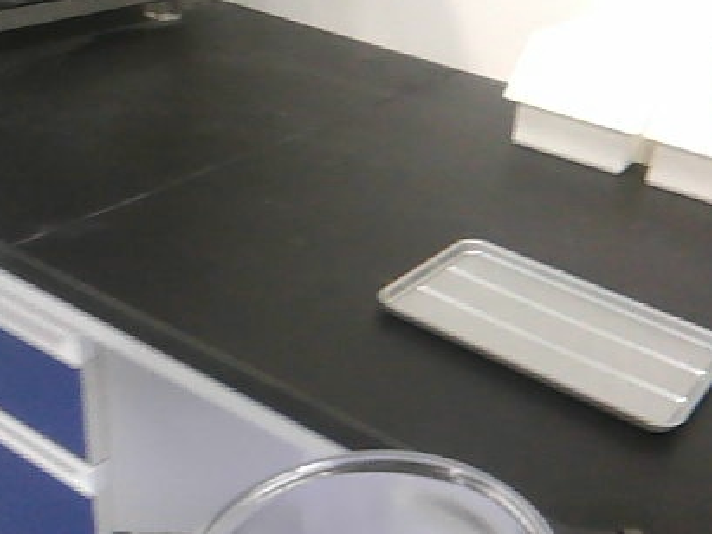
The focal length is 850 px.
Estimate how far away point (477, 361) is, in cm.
60.3
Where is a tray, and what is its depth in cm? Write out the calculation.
Pixel: (596, 344)
Edge pixels: (421, 263), (705, 391)
Apparent size = sqrt((705 - 421)^2 + (391 - 263)^2) = 312 px
True size ≈ 23.8 cm
Distance from the camera = focal length * true size / apparent size = 850 * 23.8 / 312 = 64.8 cm
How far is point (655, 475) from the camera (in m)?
0.52
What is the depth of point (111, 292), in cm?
64.1
